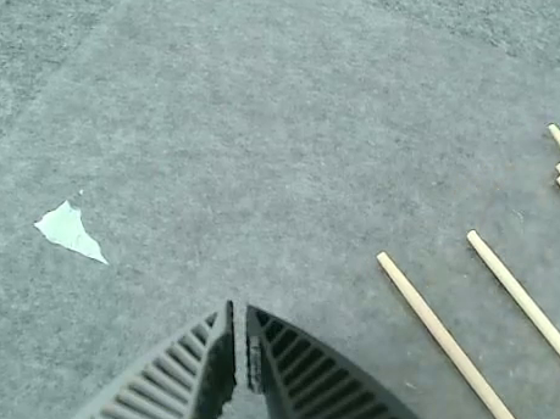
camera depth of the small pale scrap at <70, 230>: 22.6 cm
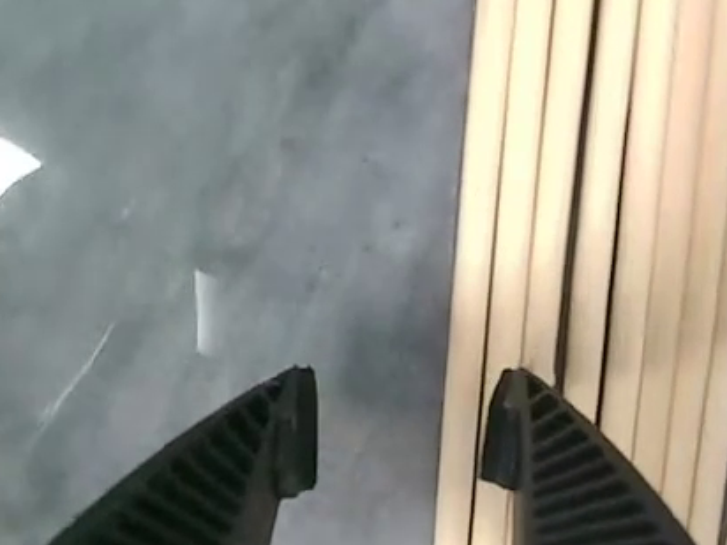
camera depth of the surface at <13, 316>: 13.2 cm
